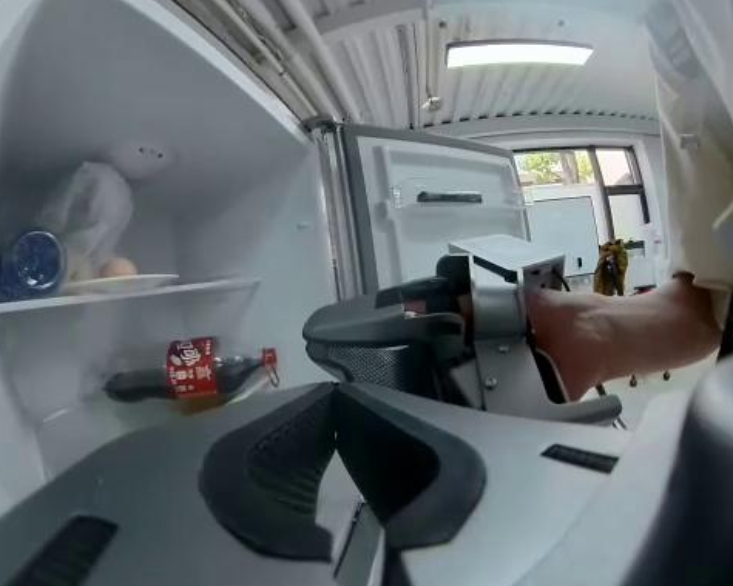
I need the depth offset of the surface at (x=405, y=74) relative to the surface at (x=307, y=190), please. A rough figure will do. -> 50 inches
From the camera's point of view, is the surface at (x=310, y=59) more than 19 inches away? -> Yes
Compare the depth of the surface at (x=222, y=193) and the surface at (x=210, y=153). Which is farther? -> The surface at (x=222, y=193)
Depth of the surface at (x=209, y=247) from the viewer? A rough figure will do. -> 18 inches
Would you say the surface at (x=198, y=229) sits under 10 inches away from the camera? -> No
